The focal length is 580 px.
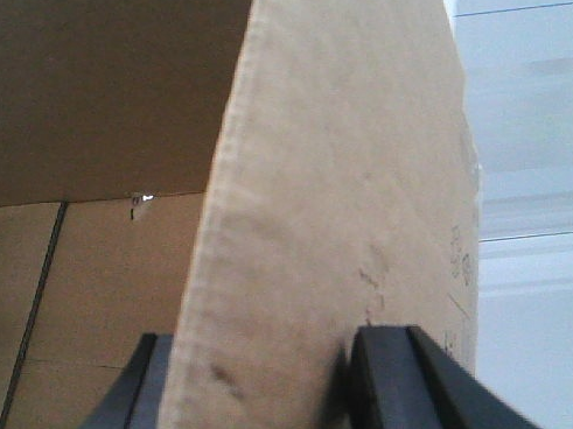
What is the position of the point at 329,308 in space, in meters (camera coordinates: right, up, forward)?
(0.008, -0.017, 0.105)

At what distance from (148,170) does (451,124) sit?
229mm

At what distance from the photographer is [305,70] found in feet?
0.332

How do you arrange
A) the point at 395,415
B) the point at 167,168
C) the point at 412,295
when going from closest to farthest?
the point at 395,415
the point at 412,295
the point at 167,168

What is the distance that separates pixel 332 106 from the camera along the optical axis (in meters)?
0.110

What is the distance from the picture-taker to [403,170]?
0.153 meters

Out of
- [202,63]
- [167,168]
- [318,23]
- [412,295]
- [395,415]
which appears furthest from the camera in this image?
[167,168]

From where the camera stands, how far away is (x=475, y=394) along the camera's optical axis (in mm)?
85

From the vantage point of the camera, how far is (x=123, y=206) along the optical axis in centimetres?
42.4

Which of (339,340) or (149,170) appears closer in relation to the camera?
(339,340)

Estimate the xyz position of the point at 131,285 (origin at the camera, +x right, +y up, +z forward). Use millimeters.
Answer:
(-105, -48, 392)

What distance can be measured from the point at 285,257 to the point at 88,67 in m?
0.239

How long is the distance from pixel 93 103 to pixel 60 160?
0.221 ft

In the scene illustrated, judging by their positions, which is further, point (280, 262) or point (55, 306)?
point (55, 306)

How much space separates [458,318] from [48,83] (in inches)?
9.38

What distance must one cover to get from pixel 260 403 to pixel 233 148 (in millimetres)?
37

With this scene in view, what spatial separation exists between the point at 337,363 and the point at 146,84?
0.237 m

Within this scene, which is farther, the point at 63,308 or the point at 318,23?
the point at 63,308

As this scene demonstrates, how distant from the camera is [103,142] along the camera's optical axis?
1.125 ft

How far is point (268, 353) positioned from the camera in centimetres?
8.6

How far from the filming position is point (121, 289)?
1.289 feet

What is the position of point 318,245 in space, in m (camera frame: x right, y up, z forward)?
(0.006, -0.005, 0.103)

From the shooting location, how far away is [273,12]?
9.6 centimetres
